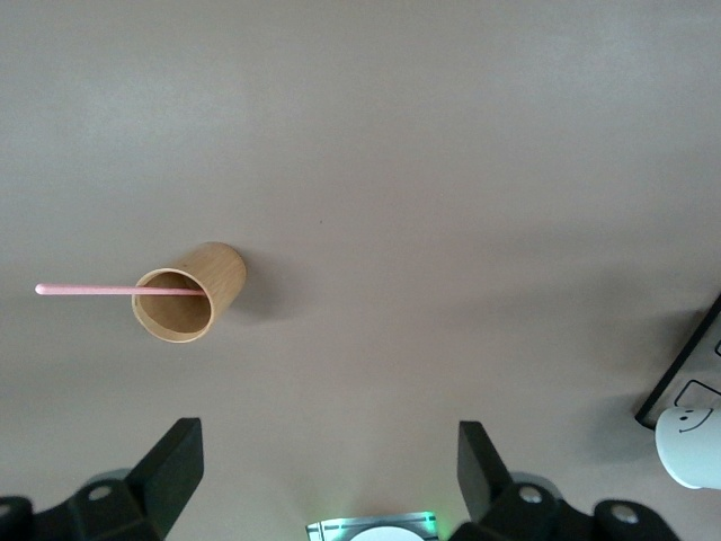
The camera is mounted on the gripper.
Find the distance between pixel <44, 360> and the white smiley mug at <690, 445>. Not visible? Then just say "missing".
About 81.5 centimeters.
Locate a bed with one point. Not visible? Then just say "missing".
missing
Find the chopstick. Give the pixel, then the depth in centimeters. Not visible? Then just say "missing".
<101, 290>, 38.1 centimeters
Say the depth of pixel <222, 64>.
About 48.7 centimeters.
